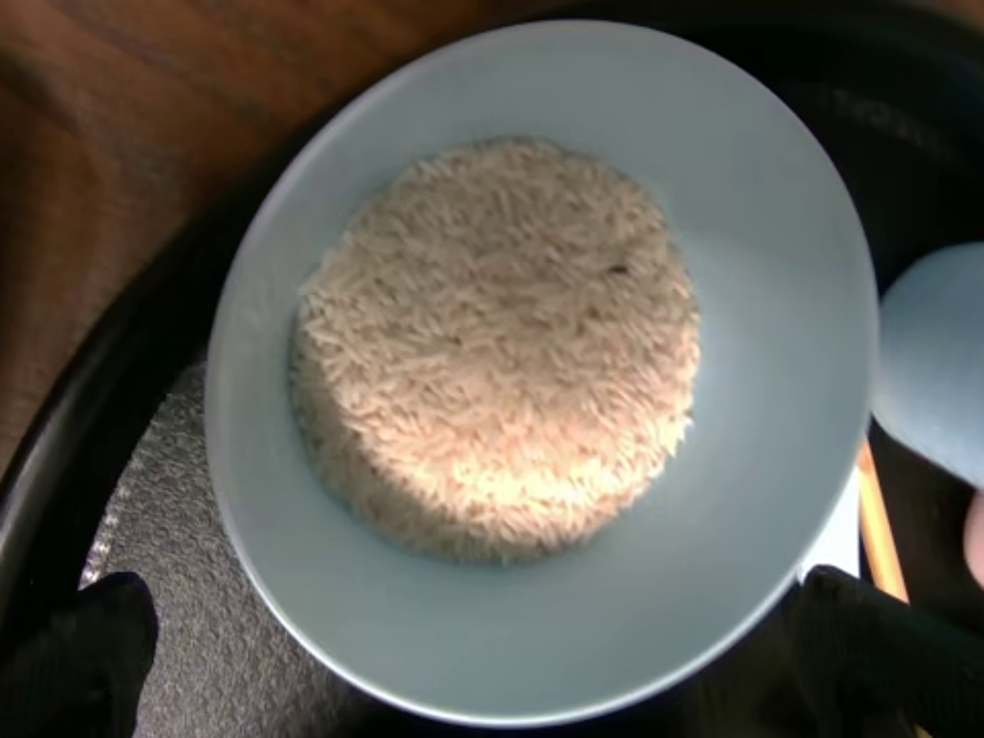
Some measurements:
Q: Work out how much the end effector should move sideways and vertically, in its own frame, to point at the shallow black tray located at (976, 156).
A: right by 13.2 cm, up by 4.6 cm
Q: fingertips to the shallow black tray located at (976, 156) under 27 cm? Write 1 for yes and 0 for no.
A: 1
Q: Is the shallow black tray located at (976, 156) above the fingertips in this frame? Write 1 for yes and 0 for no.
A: 1
